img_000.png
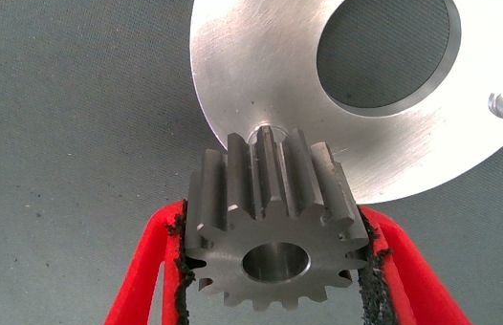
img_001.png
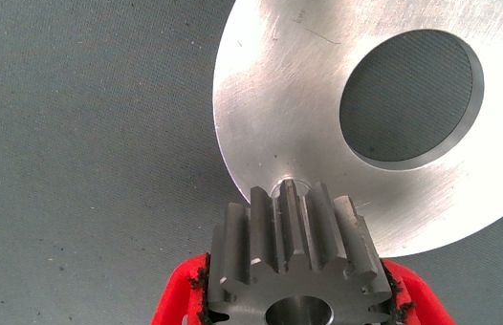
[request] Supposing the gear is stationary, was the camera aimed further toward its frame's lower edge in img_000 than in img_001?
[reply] Yes
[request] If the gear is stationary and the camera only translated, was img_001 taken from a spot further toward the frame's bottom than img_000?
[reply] No
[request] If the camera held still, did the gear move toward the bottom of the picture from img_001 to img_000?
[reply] No
